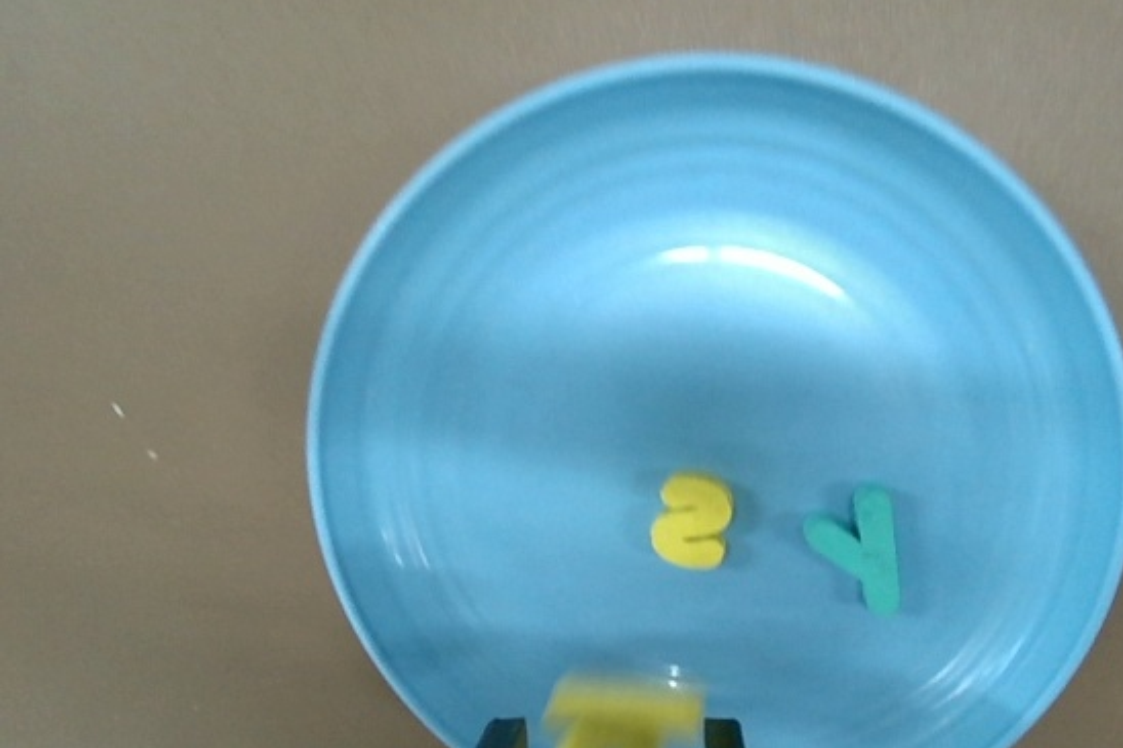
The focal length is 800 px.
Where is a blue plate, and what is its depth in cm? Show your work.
Location: (740, 269)
Edge pixels: (675, 679), (803, 65)
Size in the image = sqrt((803 - 675)^2 + (679 - 65)^2) = 627 px
Actual size: about 15.8 cm
Depth = focal length * actual size / size in the image = 800 * 15.8 / 627 = 20.2 cm
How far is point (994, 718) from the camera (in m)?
0.199
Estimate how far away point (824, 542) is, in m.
0.206
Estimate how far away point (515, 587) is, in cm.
22.2
